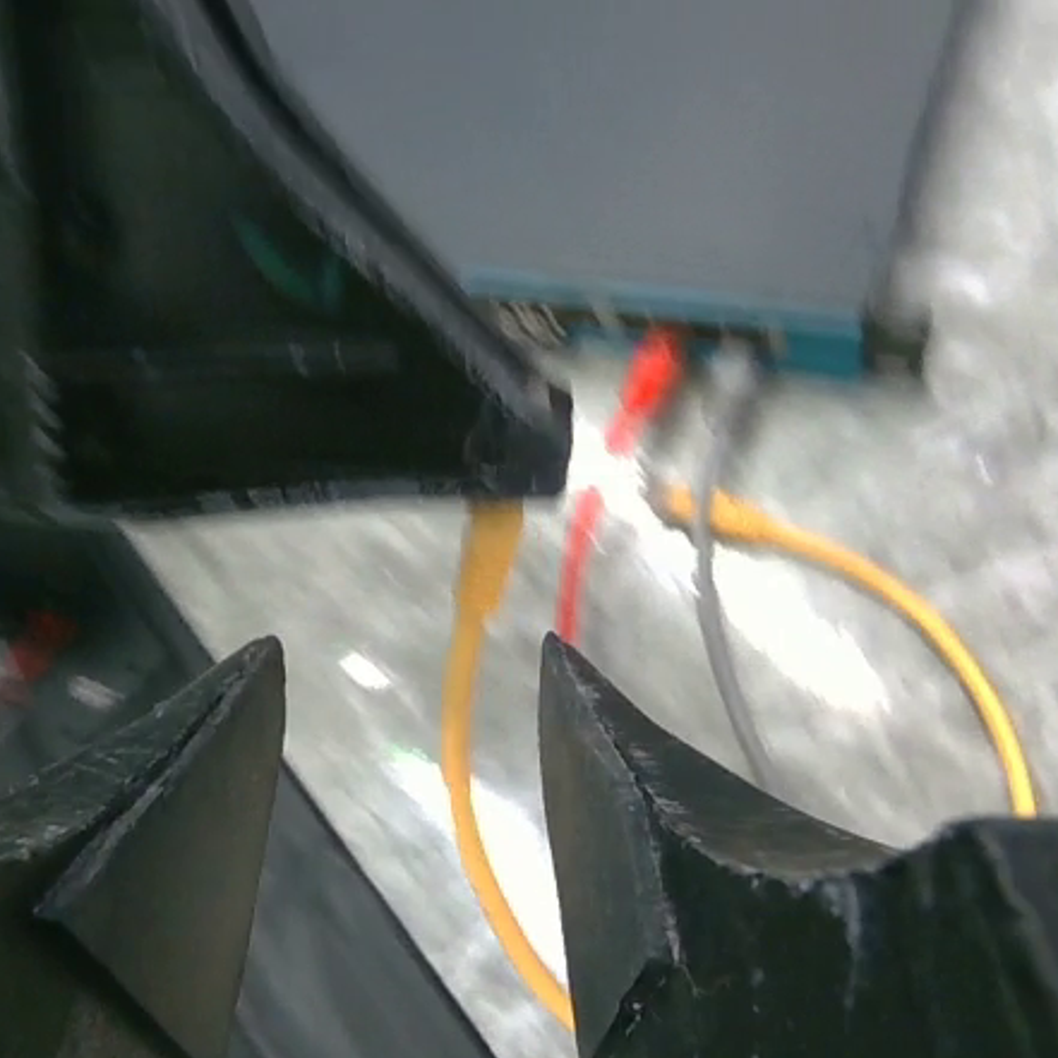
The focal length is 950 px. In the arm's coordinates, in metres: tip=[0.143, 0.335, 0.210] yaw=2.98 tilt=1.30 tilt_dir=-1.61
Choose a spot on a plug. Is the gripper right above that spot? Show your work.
Plug: pixel (644, 380)
Where the gripper would land: (660, 813)
Offset right in the image ≈ 0.012 m
Offset up in the image ≈ 0.152 m
Image right, in the arm's axes = (cos(yaw), sin(yaw)) = (cos(2.98), sin(2.98)) = (-0.987, 0.161)
Image up, in the arm's axes = (-sin(yaw), cos(yaw)) = (-0.161, -0.987)
Move = offset right * image right + offset up * image up = 0.012 * (-0.987, 0.161) + 0.152 * (-0.161, -0.987) = (-0.036, -0.148) m
Goal = tip + move = (0.143, 0.335) + (-0.036, -0.148) = (0.107, 0.187) m
Length of the move = sqrt((-0.036)^2 + (-0.148)^2) = 0.152 m
Lined up (within 0.02 m)? 0.152 >= 0.02, so no
